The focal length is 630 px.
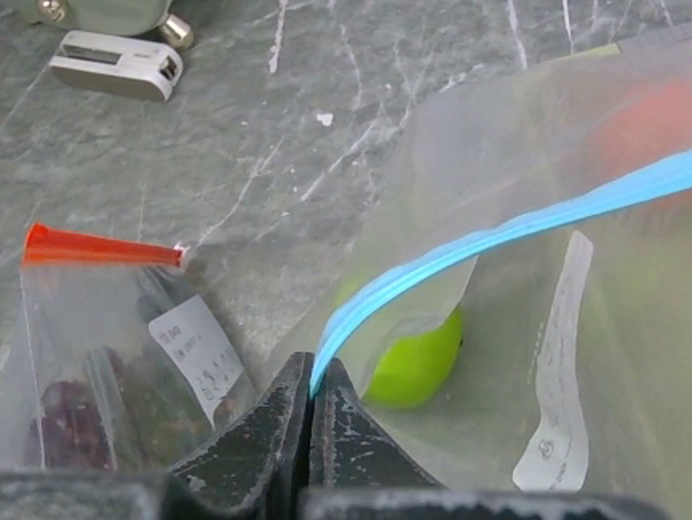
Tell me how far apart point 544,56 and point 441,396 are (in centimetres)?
26.3

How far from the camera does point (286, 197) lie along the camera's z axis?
45.0 centimetres

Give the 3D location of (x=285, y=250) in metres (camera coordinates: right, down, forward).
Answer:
(-0.042, -0.006, 0.433)

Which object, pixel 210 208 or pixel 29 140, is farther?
pixel 29 140

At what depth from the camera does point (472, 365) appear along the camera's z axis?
1.248 feet

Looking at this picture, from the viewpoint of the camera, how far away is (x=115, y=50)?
49.9 centimetres

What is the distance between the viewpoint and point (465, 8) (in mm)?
496

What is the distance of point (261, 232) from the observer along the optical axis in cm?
44.2

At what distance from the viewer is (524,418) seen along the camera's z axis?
1.190 feet

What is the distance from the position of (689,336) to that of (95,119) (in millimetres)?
458

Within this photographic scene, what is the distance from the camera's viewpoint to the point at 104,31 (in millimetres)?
511

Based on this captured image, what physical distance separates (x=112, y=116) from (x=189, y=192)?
0.106 meters

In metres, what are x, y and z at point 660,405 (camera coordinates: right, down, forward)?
(0.180, 0.083, 0.351)

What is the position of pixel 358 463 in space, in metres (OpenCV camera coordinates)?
(0.002, 0.030, 0.090)

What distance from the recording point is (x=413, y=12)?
1.650 feet

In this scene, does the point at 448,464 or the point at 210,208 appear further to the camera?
the point at 210,208

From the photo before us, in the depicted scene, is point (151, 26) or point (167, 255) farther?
point (151, 26)

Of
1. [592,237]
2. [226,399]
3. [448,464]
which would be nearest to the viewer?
[226,399]

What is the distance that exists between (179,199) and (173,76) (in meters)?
0.108

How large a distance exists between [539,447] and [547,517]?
34.3 centimetres

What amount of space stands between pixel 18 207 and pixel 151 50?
0.159 m

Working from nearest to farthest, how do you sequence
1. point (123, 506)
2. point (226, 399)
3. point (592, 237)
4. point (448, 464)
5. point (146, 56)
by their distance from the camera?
point (123, 506) < point (226, 399) < point (448, 464) < point (592, 237) < point (146, 56)

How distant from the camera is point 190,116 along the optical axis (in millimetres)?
495
